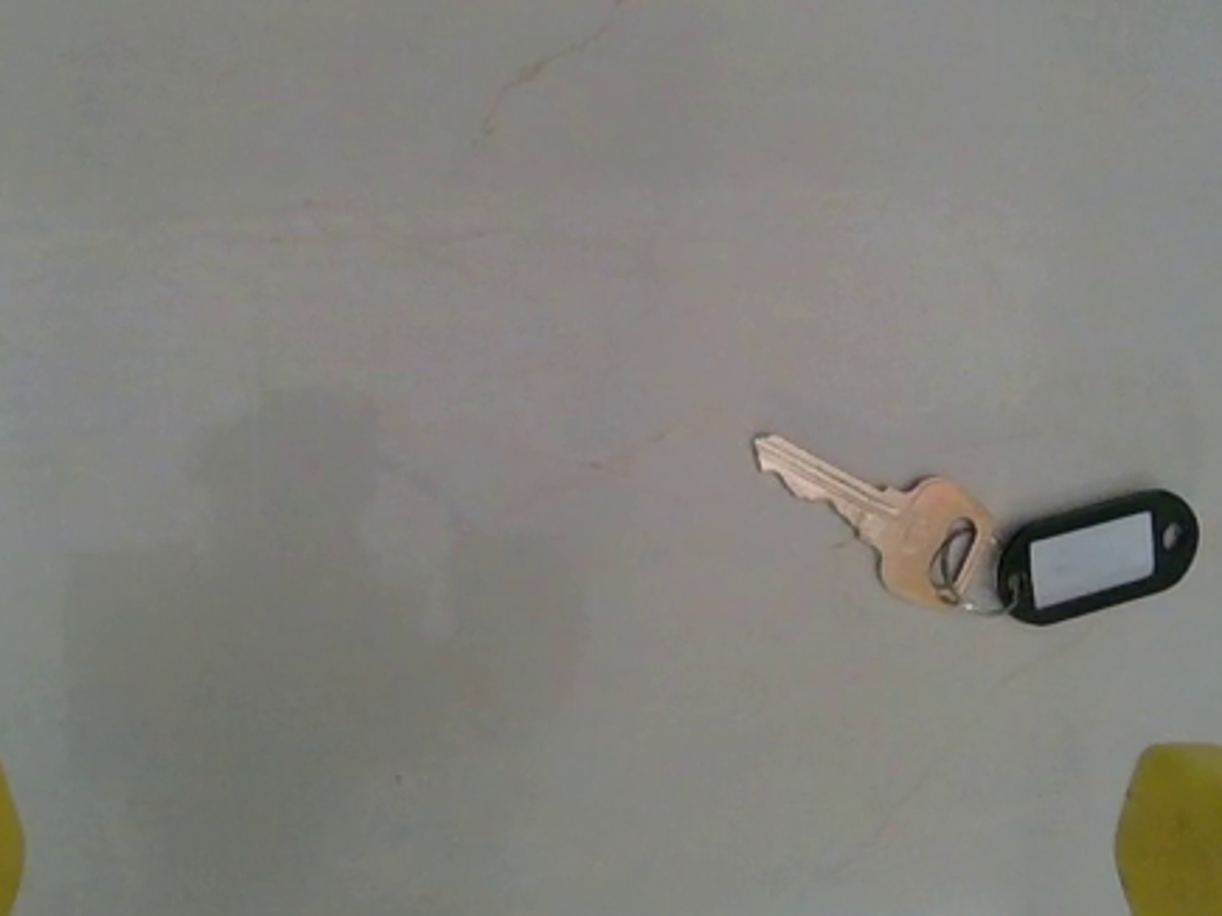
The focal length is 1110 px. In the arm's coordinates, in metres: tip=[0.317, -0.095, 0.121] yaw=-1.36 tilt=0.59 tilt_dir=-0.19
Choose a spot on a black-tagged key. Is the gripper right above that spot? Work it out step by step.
Black-tagged key: at (970, 549)
Spot straight below the gripper: (420, 645)
Error right in the image ≈ 0.108 m
Error up in the image ≈ 0.014 m
Image right, in the arm's axes = (cos(yaw), sin(yaw)) = (cos(-1.36), sin(-1.36)) = (0.209, -0.978)
Image up, in the arm's axes = (-sin(yaw), cos(yaw)) = (0.978, 0.209)
Move = error right × image right + error up × image up = 0.108 × (0.209, -0.978) + 0.014 × (0.978, 0.209) = (0.036, -0.103) m
Target = tip + move = (0.317, -0.095) + (0.036, -0.103) = (0.353, -0.198) m
Distance to move = √(0.036² + (-0.103)²) = 0.109 m
Lined up (within 0.02 m)? 0.109 ≥ 0.02, so no
